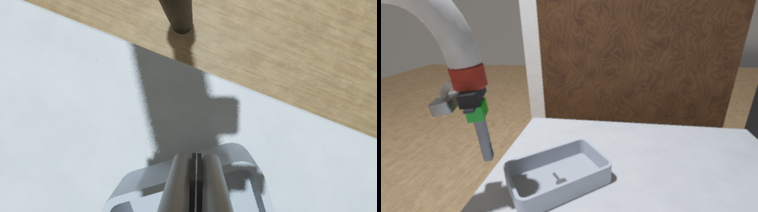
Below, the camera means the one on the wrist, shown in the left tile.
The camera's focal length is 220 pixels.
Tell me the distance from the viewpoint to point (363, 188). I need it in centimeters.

approx. 22.3 centimeters

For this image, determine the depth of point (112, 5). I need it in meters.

approx. 0.896 meters

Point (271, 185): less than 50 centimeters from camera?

yes

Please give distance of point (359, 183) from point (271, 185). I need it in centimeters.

approx. 9.0 centimeters

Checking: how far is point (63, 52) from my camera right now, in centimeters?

approx. 21.2 centimeters

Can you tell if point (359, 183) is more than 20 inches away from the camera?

no

